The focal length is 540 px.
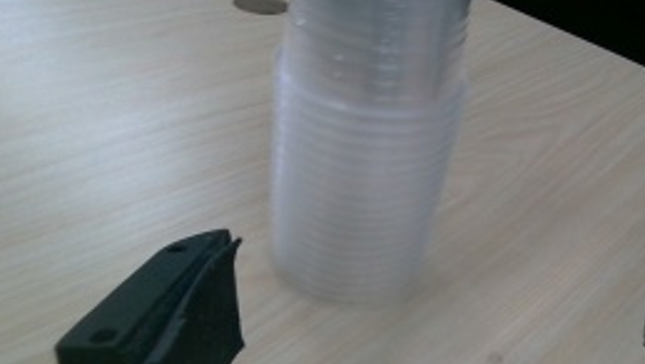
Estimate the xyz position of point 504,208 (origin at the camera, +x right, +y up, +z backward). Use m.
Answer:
(0.101, -0.014, -0.291)

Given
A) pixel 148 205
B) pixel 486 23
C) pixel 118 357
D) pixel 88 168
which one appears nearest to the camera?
pixel 118 357

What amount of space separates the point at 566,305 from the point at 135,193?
21.3 centimetres

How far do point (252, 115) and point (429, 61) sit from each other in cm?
19.0

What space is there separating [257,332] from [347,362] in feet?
0.12

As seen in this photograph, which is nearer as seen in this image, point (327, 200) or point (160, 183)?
point (327, 200)

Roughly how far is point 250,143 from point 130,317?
0.26 metres

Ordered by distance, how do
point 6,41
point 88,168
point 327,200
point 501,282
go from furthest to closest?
point 6,41 → point 88,168 → point 501,282 → point 327,200

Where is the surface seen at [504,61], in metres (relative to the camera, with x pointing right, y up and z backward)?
(0.157, 0.104, -0.458)

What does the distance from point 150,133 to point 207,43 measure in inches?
5.06

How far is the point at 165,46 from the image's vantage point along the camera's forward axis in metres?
0.41

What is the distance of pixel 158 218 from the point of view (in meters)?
0.26

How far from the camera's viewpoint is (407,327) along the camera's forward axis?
0.22 metres

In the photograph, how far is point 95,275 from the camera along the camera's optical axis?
0.23 meters

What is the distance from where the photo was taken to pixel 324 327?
8.55 inches

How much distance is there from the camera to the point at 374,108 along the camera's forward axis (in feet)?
0.57

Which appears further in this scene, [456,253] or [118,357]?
[456,253]

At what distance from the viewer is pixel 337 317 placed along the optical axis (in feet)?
0.73

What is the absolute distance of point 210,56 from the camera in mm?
410

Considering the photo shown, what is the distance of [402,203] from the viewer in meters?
0.20

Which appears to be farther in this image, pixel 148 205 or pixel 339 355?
pixel 148 205

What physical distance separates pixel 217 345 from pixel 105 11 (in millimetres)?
425

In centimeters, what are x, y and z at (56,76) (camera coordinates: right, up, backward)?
(-16.4, 6.5, -36.5)
